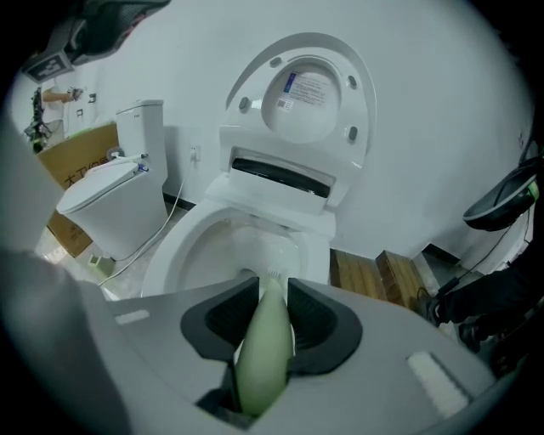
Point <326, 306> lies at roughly 0.06 m from the camera.
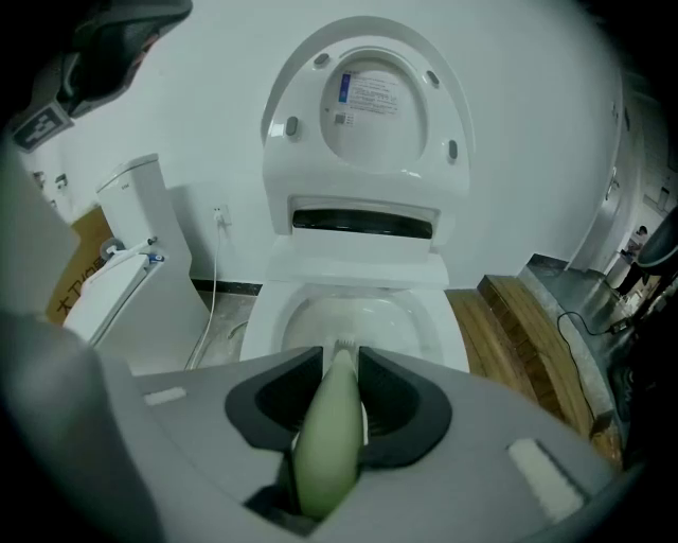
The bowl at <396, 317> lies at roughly 0.39 m from the camera.
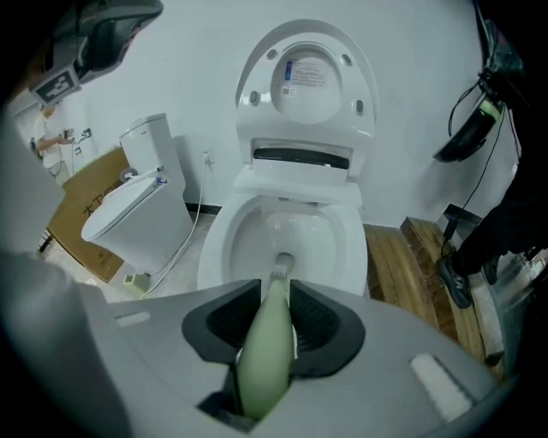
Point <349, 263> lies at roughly 0.23 m from the camera.
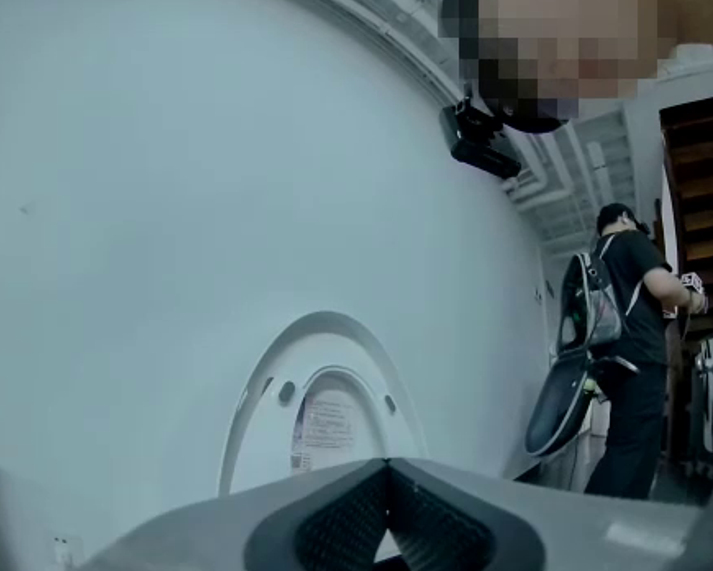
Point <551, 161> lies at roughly 1.50 m from the camera.
